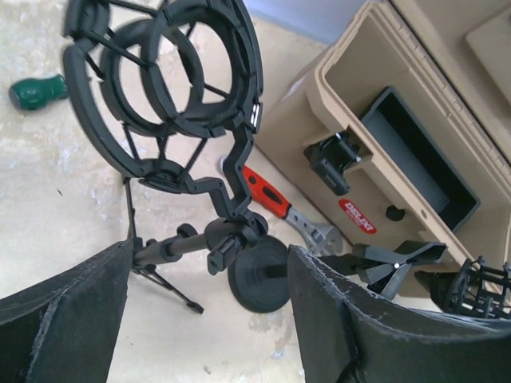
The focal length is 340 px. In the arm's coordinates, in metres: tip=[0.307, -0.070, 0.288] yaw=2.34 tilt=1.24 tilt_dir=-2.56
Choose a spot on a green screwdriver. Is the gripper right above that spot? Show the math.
Green screwdriver: at (33, 92)
Going straight down, the gripper lands at: (96, 290)
Gap right in the picture ≈ -0.097 m
Gap up in the picture ≈ 0.195 m
Picture right, in the arm's axes = (cos(yaw), sin(yaw)) = (cos(2.34), sin(2.34)) = (-0.696, 0.718)
Picture up, in the arm's axes = (-sin(yaw), cos(yaw)) = (-0.718, -0.696)
Move = gap right * picture right + gap up * picture up = -0.097 * (-0.696, 0.718) + 0.195 * (-0.718, -0.696) = (-0.072, -0.205) m
Goal = tip + move = (0.307, -0.070) + (-0.072, -0.205) = (0.235, -0.275) m
Distance to move = sqrt((-0.072)^2 + (-0.205)^2) = 0.217 m
Lined up (within 0.02 m)? 0.217 >= 0.02, so no
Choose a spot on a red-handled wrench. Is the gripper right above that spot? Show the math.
Red-handled wrench: at (322, 237)
Going straight down, the gripper lands at: (96, 290)
Gap right in the picture ≈ 0.332 m
Gap up in the picture ≈ 0.093 m
Picture right, in the arm's axes = (cos(yaw), sin(yaw)) = (cos(2.34), sin(2.34)) = (-0.696, 0.718)
Picture up, in the arm's axes = (-sin(yaw), cos(yaw)) = (-0.718, -0.696)
Move = gap right * picture right + gap up * picture up = 0.332 * (-0.696, 0.718) + 0.093 * (-0.718, -0.696) = (-0.298, 0.174) m
Goal = tip + move = (0.307, -0.070) + (-0.298, 0.174) = (0.009, 0.104) m
Distance to move = sqrt((-0.298)^2 + 0.174^2) = 0.345 m
Lined up (within 0.02 m)? 0.345 >= 0.02, so no
